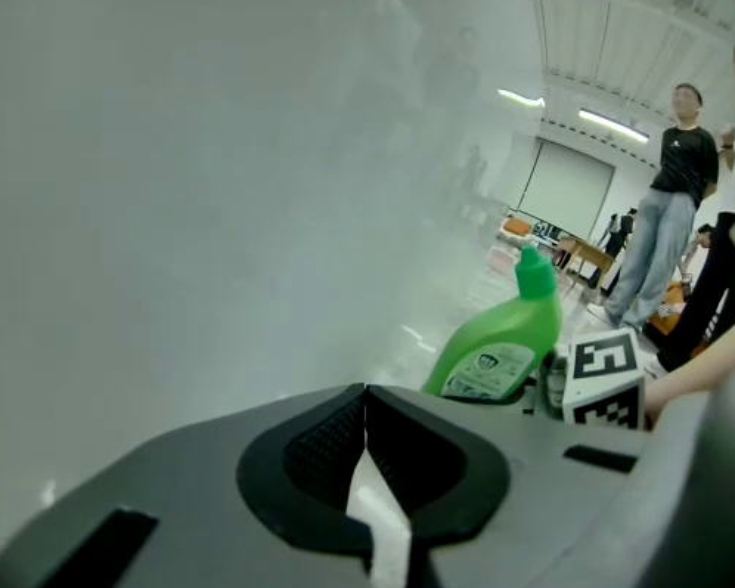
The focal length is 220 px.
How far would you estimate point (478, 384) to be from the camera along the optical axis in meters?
0.20

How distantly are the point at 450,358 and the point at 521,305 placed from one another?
84 millimetres

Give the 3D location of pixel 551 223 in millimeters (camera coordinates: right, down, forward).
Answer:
(4195, -1519, 4110)

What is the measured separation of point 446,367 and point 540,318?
0.10m

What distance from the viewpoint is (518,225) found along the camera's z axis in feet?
13.66

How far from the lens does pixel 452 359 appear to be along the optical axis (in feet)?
0.70

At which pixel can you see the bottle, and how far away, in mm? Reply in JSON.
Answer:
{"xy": [496, 350], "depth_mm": 185}

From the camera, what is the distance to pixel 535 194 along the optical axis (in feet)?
13.61

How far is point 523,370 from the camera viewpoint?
0.614ft

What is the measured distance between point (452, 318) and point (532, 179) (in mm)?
5685

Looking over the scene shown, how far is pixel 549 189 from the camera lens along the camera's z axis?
391.4 centimetres

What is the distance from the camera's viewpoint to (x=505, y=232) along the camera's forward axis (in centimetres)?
419.0

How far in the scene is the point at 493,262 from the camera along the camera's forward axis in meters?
1.48

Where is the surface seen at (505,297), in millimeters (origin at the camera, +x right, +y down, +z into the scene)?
(560, 22, 830)
